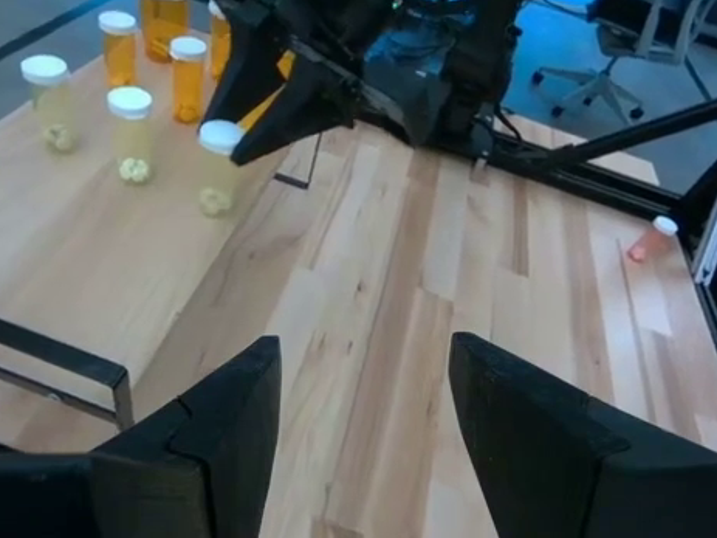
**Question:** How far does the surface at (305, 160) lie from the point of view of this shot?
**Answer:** Around 0.657m.

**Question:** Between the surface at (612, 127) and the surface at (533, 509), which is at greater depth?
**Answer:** The surface at (612, 127).

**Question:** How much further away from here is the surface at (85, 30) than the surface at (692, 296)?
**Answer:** Around 1.677m.

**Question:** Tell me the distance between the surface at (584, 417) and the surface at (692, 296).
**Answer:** Around 0.727m.

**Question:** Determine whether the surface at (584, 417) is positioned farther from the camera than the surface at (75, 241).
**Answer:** No.

